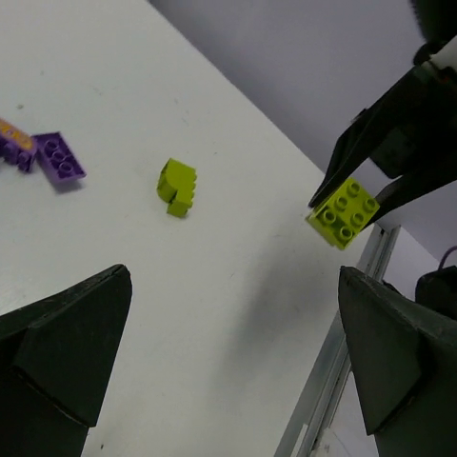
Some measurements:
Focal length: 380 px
Please work out how wide the yellow-green brick seen at (344, 210) is. Reply in plain English.
The yellow-green brick seen at (344, 210) measures 3.4 centimetres across.
Report the depth value at the yellow-green brick seen at (344, 210). Reply in plain English.
From where the picture was taken, the yellow-green brick seen at (344, 210) is about 27.1 centimetres away.
